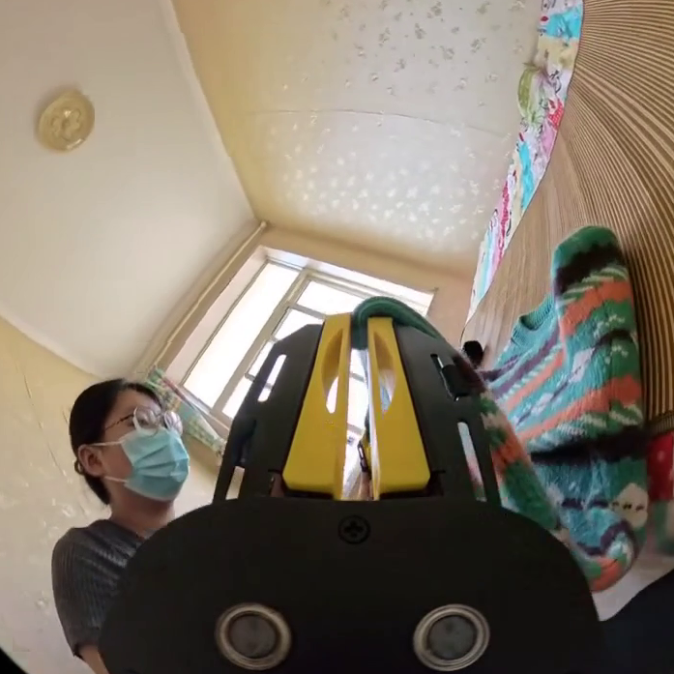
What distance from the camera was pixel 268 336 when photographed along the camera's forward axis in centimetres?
313.4

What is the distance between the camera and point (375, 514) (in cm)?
4.9

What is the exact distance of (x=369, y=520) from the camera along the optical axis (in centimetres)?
4.8

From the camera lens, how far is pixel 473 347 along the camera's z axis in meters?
1.12

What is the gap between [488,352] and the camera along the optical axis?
104.1cm

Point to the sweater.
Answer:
[585,398]

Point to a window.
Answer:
[255,350]

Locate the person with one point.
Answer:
[121, 475]
